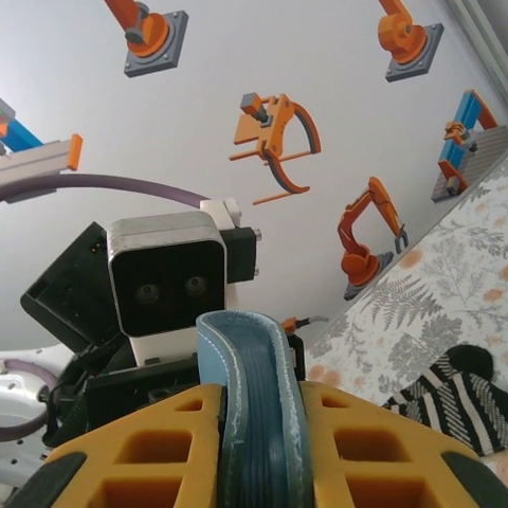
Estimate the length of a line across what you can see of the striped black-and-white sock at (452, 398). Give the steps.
Real span ~ 12.0 cm
Edges: (428, 368), (496, 452)
Apparent span = sqrt((496 - 428)**2 + (452 - 368)**2) = 108 px
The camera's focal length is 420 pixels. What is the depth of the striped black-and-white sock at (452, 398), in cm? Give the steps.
Depth = focal length * real span / apparent span = 420 * 12.0 / 108 = 46.7 cm
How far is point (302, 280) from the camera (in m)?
0.768
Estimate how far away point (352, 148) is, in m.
0.717
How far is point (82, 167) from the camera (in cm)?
64.0
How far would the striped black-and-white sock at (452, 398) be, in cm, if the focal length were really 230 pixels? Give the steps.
Depth = focal length * real span / apparent span = 230 * 12.0 / 108 = 25.6 cm
